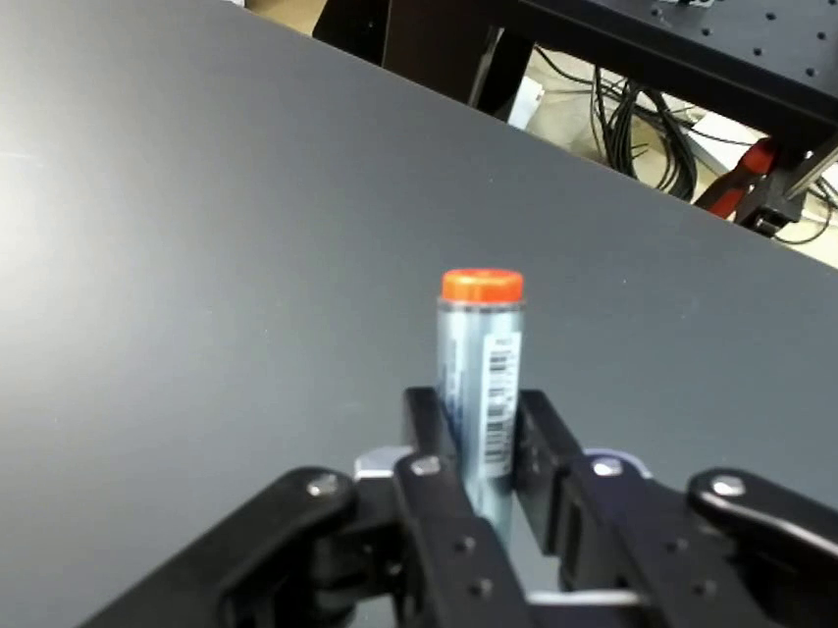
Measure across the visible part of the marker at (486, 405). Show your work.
Actual span ≈ 1.6 cm
Opposite edges: (441, 402), (516, 407)
Span in pixels = √((516 - 441)² + (407 - 402)²) = 75 px
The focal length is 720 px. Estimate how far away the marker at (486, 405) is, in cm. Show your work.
Depth = focal length × actual span / span in pixels = 720 × 1.6 / 75 = 15.4 cm
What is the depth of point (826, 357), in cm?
34.8
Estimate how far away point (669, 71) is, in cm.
41.4
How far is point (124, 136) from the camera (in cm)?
37.7
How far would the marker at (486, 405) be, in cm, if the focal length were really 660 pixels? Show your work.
Depth = focal length × actual span / span in pixels = 660 × 1.6 / 75 = 14.1 cm
